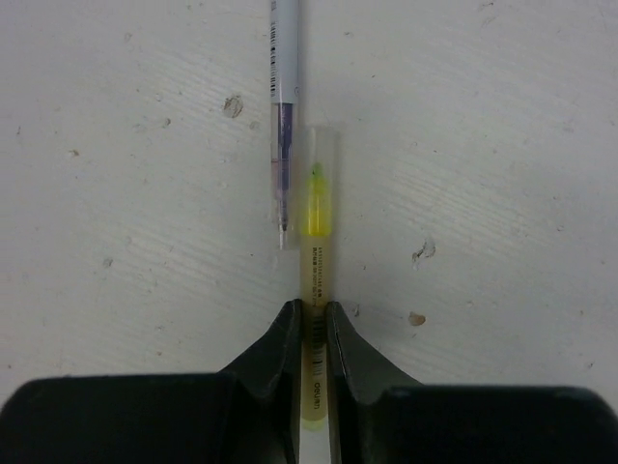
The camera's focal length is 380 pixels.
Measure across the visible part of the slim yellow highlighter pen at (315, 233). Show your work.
Physical span ≈ 12.4 cm
Edge pixels: (310, 428), (318, 128)
Span in pixels = √((318 − 310)² + (428 − 128)²) = 300 px
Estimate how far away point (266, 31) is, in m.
0.14
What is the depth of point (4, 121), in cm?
15.0
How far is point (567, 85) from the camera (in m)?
0.13
